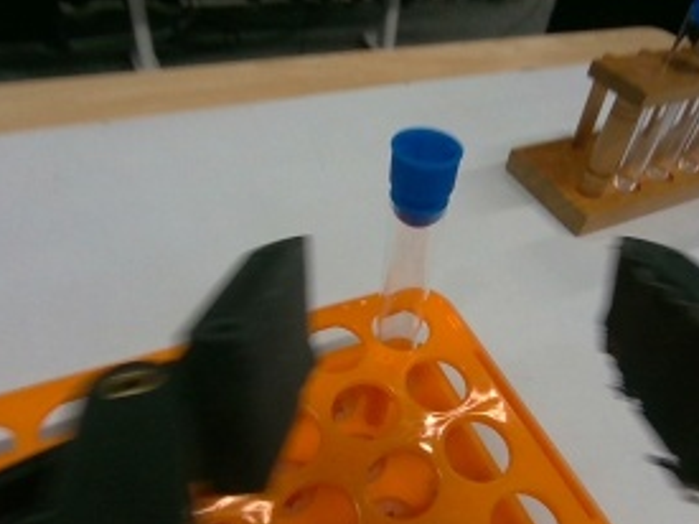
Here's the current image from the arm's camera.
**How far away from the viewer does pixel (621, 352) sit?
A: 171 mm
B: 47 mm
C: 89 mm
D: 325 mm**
C

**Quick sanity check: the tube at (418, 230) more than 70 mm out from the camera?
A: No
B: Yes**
B

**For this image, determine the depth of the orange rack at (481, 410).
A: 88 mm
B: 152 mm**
B

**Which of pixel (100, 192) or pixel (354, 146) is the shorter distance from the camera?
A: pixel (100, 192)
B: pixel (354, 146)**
A

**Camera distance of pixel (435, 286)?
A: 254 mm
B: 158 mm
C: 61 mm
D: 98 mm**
A

